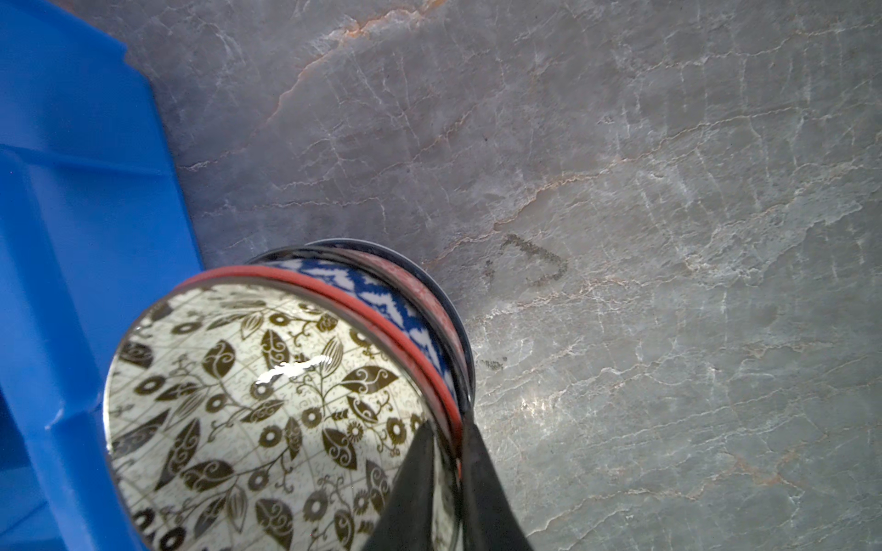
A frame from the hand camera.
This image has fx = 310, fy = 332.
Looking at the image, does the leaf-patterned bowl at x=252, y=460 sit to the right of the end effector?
No.
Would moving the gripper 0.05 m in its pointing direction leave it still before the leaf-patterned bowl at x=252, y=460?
No.
